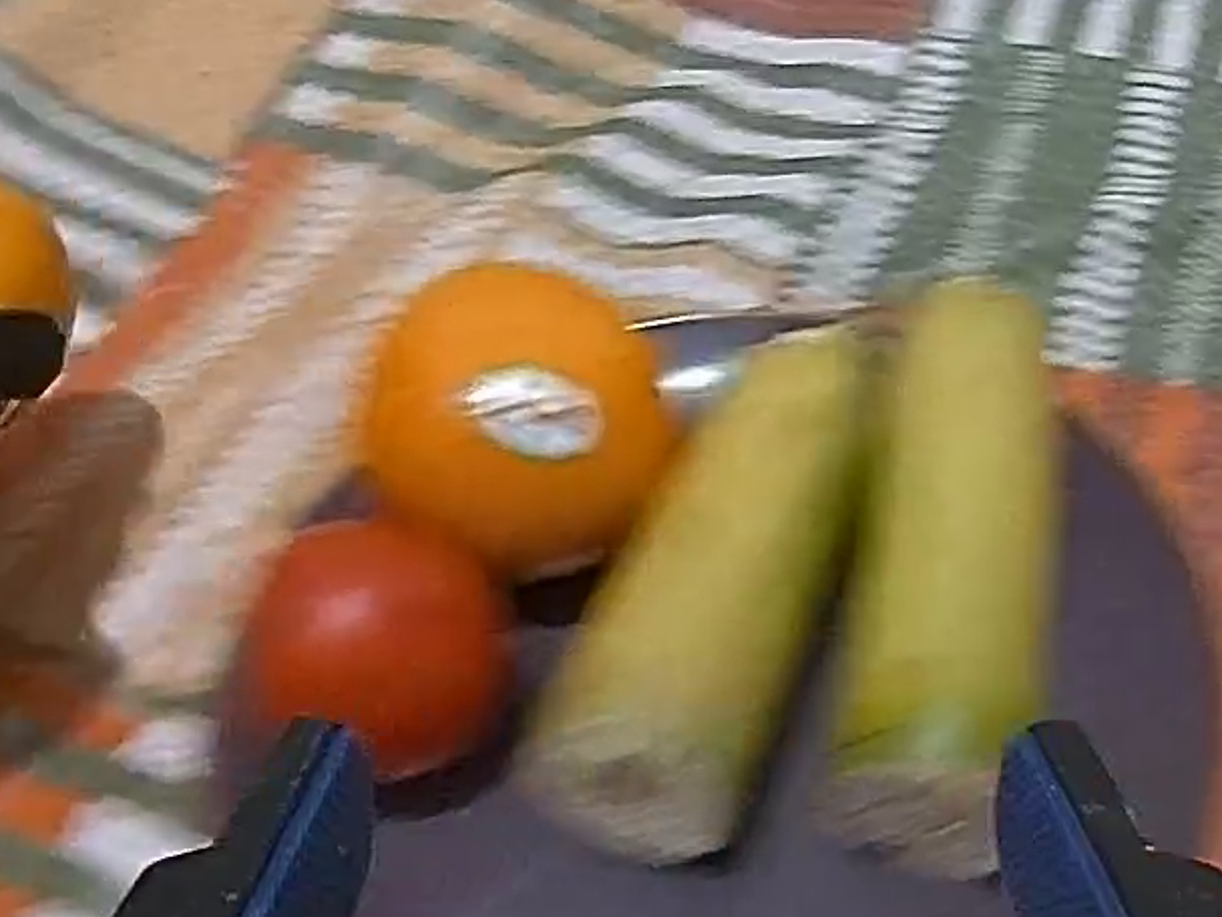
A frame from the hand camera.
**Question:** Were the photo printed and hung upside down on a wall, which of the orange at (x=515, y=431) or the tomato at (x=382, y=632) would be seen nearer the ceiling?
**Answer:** the tomato

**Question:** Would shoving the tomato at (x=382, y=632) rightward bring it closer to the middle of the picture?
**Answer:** yes

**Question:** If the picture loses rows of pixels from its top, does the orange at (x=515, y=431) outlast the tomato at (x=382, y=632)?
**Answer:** no

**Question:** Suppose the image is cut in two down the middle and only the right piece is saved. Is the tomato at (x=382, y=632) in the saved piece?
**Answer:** no

